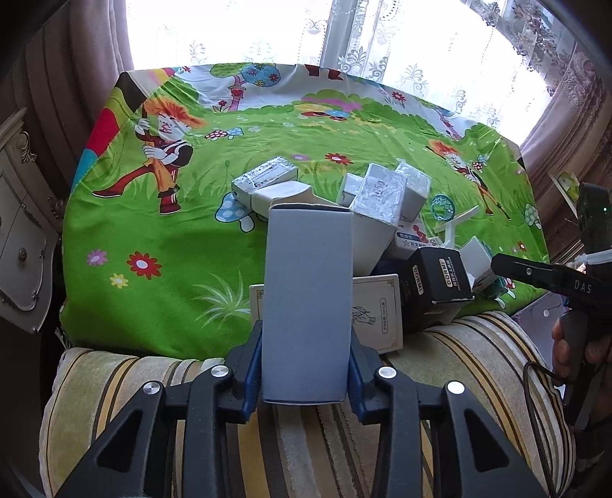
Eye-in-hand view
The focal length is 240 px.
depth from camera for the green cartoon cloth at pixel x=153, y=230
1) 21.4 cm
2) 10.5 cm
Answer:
1) 21.4 cm
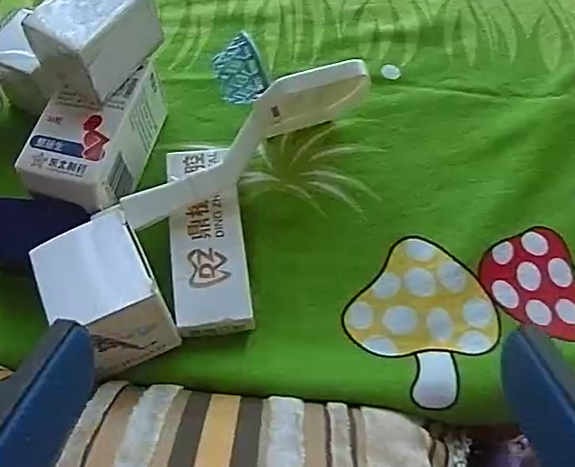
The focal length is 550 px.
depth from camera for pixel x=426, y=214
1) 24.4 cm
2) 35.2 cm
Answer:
1) 24.4 cm
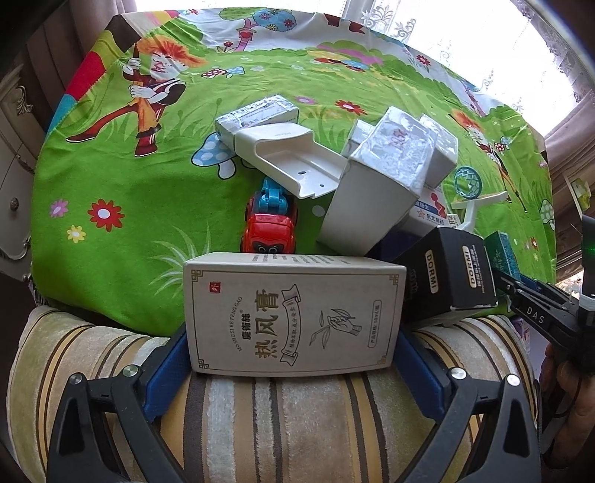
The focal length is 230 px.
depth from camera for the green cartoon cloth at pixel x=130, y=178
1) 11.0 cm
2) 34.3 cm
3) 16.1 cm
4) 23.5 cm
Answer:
3) 16.1 cm
